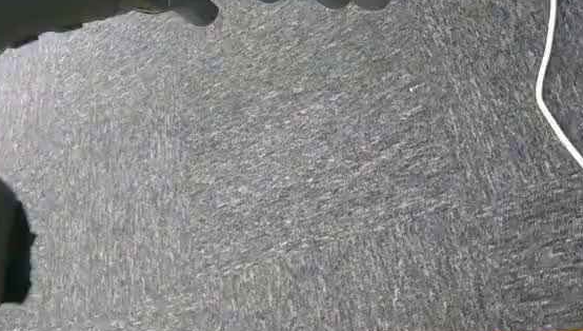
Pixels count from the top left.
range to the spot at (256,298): 70.1 centimeters
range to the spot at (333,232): 65.2 centimeters
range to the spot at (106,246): 93.4 centimeters
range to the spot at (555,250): 49.8 centimeters
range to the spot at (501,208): 54.0 centimeters
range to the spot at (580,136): 51.7 centimeters
